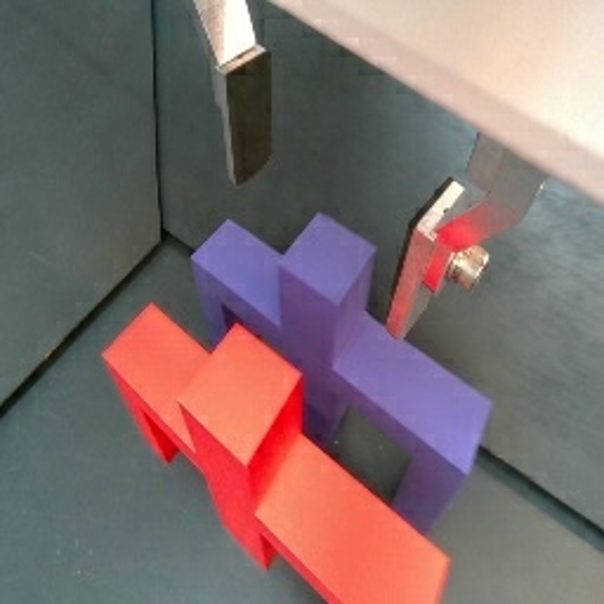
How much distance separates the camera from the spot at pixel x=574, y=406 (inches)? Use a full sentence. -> The camera sees the spot at pixel x=574, y=406 at a depth of 7.7 in.
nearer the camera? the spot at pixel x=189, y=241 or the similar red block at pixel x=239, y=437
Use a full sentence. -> Out of the spot at pixel x=189, y=241 and the similar red block at pixel x=239, y=437, closest to the camera is the similar red block at pixel x=239, y=437.
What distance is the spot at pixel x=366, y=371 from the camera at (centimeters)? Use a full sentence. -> From the viewpoint of this photo, the spot at pixel x=366, y=371 is 16.8 cm away.
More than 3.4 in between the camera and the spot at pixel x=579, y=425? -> yes
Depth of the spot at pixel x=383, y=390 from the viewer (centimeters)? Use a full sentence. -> The depth of the spot at pixel x=383, y=390 is 16.4 cm.
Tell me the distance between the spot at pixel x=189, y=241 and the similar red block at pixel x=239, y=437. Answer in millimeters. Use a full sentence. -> As the crow flies, the spot at pixel x=189, y=241 to the similar red block at pixel x=239, y=437 is 204 mm.
